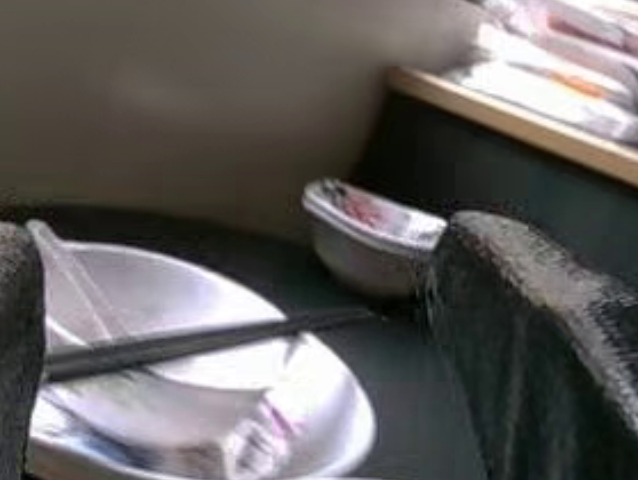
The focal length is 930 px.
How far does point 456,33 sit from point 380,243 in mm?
364

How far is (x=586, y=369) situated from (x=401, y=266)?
66.2 cm

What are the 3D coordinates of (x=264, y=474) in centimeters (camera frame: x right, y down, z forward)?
(-2.4, 9.7, 39.2)

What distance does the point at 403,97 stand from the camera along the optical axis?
3.060ft

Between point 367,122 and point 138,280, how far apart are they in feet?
1.660

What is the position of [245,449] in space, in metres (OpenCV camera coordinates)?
(-0.032, 0.090, 0.405)

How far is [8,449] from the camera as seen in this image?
7.8cm

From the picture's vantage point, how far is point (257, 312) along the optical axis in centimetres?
48.6

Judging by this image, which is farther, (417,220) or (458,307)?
(417,220)

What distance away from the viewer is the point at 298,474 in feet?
1.289

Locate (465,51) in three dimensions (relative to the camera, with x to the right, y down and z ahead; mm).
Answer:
(153, -202, 1013)

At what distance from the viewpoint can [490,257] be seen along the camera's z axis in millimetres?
94

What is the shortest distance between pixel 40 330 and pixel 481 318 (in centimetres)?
4.6

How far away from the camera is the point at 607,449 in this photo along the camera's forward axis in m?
0.071

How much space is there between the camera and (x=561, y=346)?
7.8 cm

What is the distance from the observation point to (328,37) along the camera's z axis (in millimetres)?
846

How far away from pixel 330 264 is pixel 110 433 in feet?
1.282

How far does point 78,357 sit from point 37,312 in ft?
0.784

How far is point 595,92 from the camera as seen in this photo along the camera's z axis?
0.915 meters
